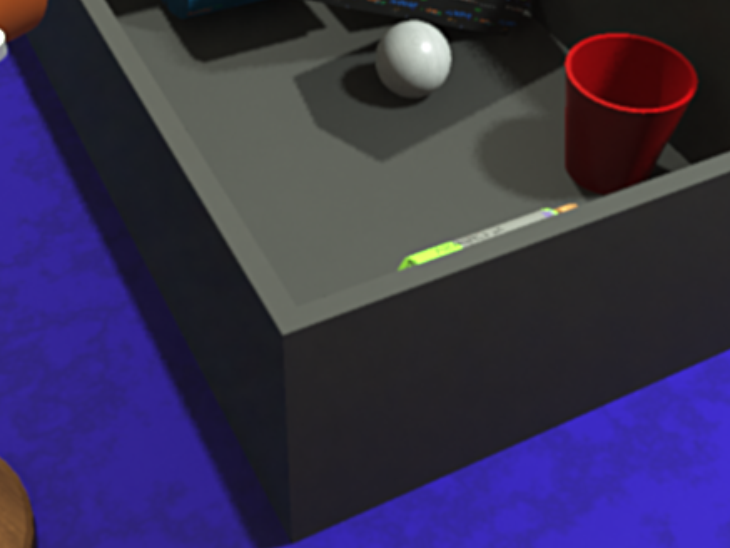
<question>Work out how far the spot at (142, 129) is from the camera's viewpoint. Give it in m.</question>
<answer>0.557 m</answer>
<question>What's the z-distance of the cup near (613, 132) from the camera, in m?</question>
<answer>0.696 m</answer>
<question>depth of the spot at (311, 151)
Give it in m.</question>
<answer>0.770 m</answer>
